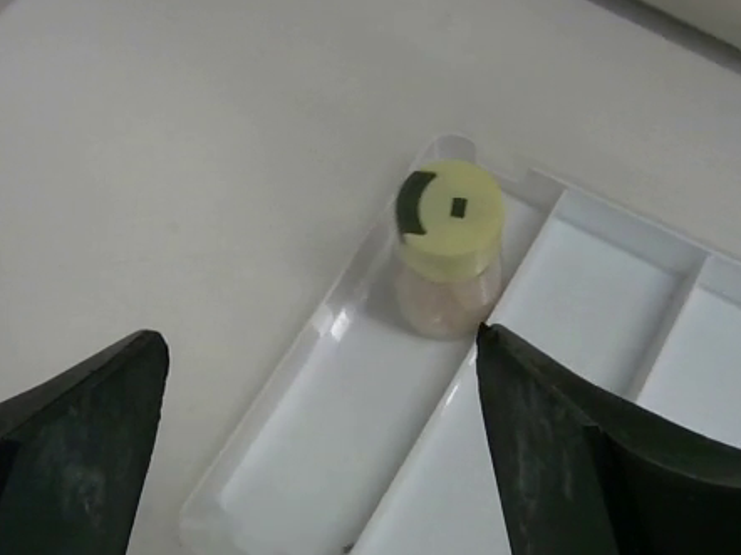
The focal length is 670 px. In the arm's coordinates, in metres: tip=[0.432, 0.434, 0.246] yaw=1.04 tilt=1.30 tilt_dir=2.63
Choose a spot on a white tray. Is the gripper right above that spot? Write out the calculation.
White tray: at (342, 456)
Going straight down, the gripper lands at: (379, 465)
Gap right in the image ≈ -0.019 m
Gap up in the image ≈ 0.005 m
Image right, in the arm's axes = (cos(yaw), sin(yaw)) = (cos(1.04), sin(1.04)) = (0.506, 0.862)
Image up, in the arm's axes = (-sin(yaw), cos(yaw)) = (-0.862, 0.506)
Move = gap right × image right + gap up × image up = -0.019 × (0.506, 0.862) + 0.005 × (-0.862, 0.506) = (-0.014, -0.014) m
Target = tip + move = (0.432, 0.434) + (-0.014, -0.014) = (0.418, 0.420) m
Distance to move = √((-0.014)² + (-0.014)²) = 0.01980 m
Lined up (within 0.02 m)? 0.01980 < 0.02, so yes
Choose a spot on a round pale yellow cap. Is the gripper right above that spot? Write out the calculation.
Round pale yellow cap: at (450, 202)
Going straight down, the gripper lands at: (379, 465)
Gap right in the image ≈ 0.040 m
Gap up in the image ≈ 0.092 m
Image right, in the arm's axes = (cos(yaw), sin(yaw)) = (cos(1.04), sin(1.04)) = (0.506, 0.862)
Image up, in the arm's axes = (-sin(yaw), cos(yaw)) = (-0.862, 0.506)
Move = gap right × image right + gap up × image up = 0.040 × (0.506, 0.862) + 0.092 × (-0.862, 0.506) = (-0.059, 0.081) m
Target = tip + move = (0.432, 0.434) + (-0.059, 0.081) = (0.373, 0.515) m
Distance to move = √((-0.059)² + 0.081²) = 0.100 m
Lined up (within 0.02 m)? 0.100 ≥ 0.02, so no
